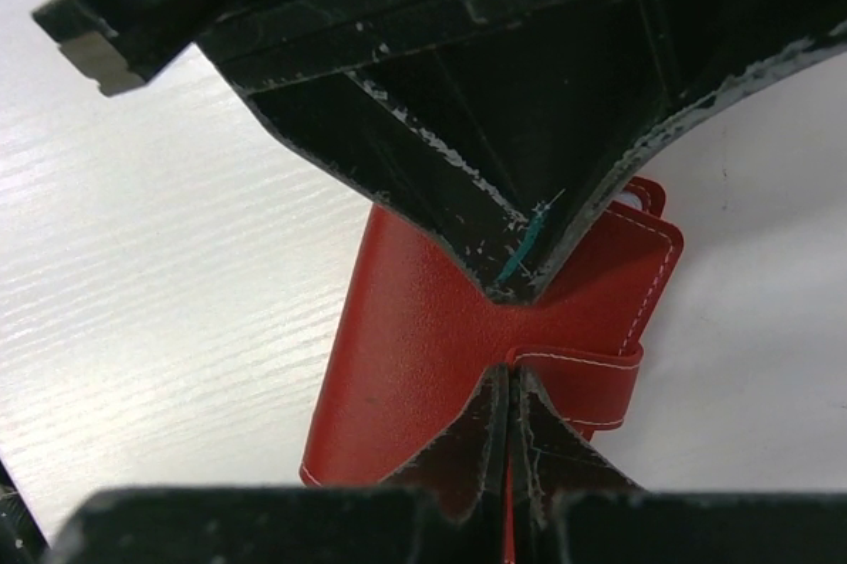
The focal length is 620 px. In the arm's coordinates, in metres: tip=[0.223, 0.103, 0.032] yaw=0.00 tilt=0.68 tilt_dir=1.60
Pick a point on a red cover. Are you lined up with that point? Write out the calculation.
Red cover: at (415, 334)
Spot straight below the gripper: (512, 346)
Gap right in the picture ≈ -0.025 m
Gap up in the picture ≈ 0.008 m
Picture right, in the arm's axes = (cos(yaw), sin(yaw)) = (cos(0.00), sin(0.00)) = (1.000, 0.000)
Picture up, in the arm's axes = (-sin(yaw), cos(yaw)) = (0.000, 1.000)
Move = gap right × picture right + gap up × picture up = -0.025 × (1.000, 0.000) + 0.008 × (0.000, 1.000) = (-0.025, 0.008) m
New position = tip + move = (0.223, 0.103) + (-0.025, 0.008) = (0.198, 0.111) m
Distance to move = √((-0.025)² + 0.008²) = 0.026 m
Lined up (within 0.02 m)? 0.026 ≥ 0.02, so no
